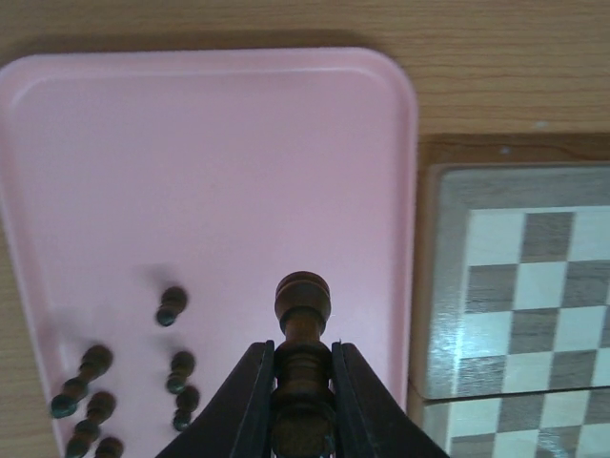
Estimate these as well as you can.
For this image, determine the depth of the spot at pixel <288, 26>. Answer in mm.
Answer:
About 196 mm from the camera.
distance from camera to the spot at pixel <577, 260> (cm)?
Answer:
About 21.7 cm from the camera.
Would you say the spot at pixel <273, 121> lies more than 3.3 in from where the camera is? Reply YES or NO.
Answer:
YES
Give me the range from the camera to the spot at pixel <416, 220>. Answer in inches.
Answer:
The spot at pixel <416, 220> sits about 8.8 in away.
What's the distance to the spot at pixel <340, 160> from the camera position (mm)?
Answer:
About 214 mm.
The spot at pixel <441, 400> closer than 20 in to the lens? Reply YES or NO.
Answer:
YES
